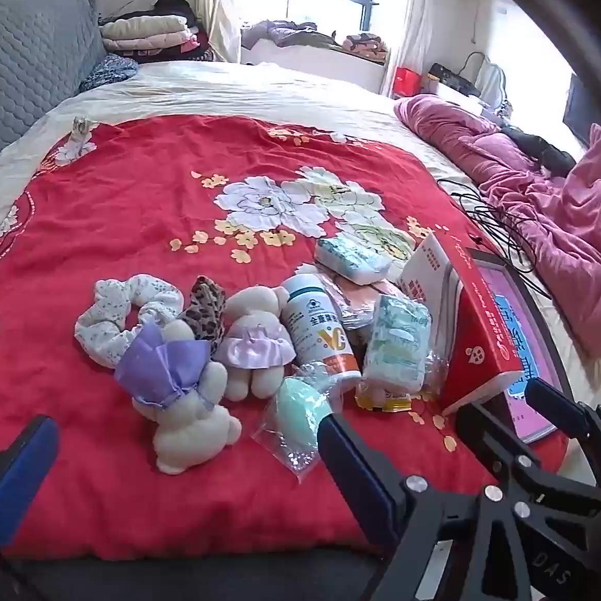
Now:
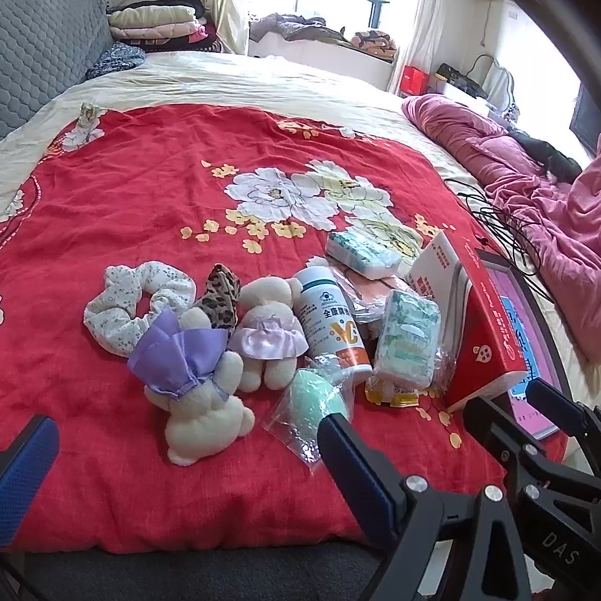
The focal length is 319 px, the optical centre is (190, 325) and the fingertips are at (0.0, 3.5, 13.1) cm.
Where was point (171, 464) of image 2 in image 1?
[160, 472]
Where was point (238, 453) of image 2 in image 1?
[226, 462]
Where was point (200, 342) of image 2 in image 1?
[183, 354]
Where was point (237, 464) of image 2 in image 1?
[225, 472]
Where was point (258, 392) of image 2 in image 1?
[245, 401]
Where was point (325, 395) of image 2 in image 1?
[312, 403]
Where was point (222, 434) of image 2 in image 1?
[209, 443]
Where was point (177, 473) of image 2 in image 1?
[165, 481]
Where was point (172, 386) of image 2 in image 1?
[157, 397]
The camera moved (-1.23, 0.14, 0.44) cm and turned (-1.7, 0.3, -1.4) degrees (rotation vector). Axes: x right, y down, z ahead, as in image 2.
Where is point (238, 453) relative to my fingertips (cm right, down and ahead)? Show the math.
In image 1: (226, 462)
Lens distortion: too large to triangulate
Depth by eye ≈ 21.0 cm
Right of the camera ≈ 3.4 cm
Down from the camera ≈ 9.0 cm
From the fingertips = (right, down, depth) − fingertips = (3.4, 9.0, 21.0) − (0.0, 3.5, 13.1) = (3.4, 5.5, 7.9) cm
If I closed now, would that point be between the fingertips? no
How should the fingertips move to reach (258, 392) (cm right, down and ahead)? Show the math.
In image 1: (245, 401)
Lens distortion: small
With the camera's turn undone = (245, 401) rotated by (1.7, -0.3, 1.4) degrees = (241, 392)
Parallax in x = 241 − 258 = -17 px
Pixels from centre = 241 − 190 = 51 px
Depth = (focal length × move right − pixels from centre × move ahead) / parallax = (319 × (-1.23) − 51 × 0.44) / (-17) = (-392.37 − 22.44) / (-17) = -414.81 / (-17) = 24.4 cm
Right of the camera ≈ 5.3 cm
Down from the camera ≈ 5.3 cm
From the fingertips = (right, down, depth) − fingertips = (5.3, 5.3, 24.4) − (0.0, 3.5, 13.1) = (5.3, 1.8, 11.3) cm
If I closed now, would that point be between the fingertips? no
